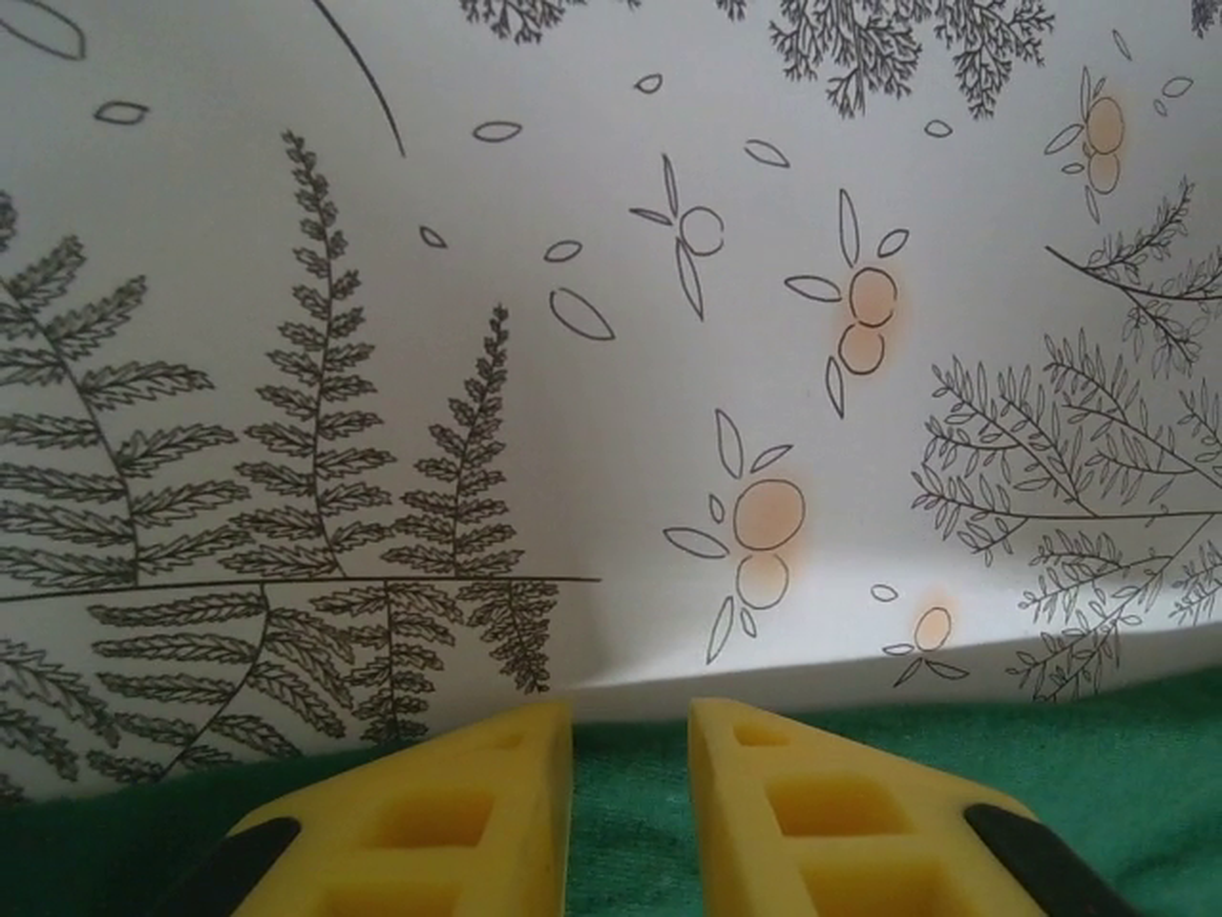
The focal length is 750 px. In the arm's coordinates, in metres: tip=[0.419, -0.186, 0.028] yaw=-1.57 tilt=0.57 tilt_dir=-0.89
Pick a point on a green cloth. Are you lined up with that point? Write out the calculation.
Green cloth: pixel (1117, 768)
Where the gripper would land: (600, 704)
Error right in the image ≈ 0.104 m
Error up in the image ≈ -0.031 m
Image right, in the arm's axes = (cos(yaw), sin(yaw)) = (cos(-1.57), sin(-1.57)) = (0.001, -1.000)
Image up, in the arm's axes = (-sin(yaw), cos(yaw)) = (1.000, 0.001)
Move = error right × image right + error up × image up = 0.104 × (0.001, -1.000) + (-0.031) × (1.000, 0.001) = (-0.031, -0.104) m
Goal = tip + move = (0.419, -0.186) + (-0.031, -0.104) = (0.388, -0.290) m
Length of the move = √((-0.031)² + (-0.104)²) = 0.109 m
Lined up (within 0.02 m)? 0.109 ≥ 0.02, so no
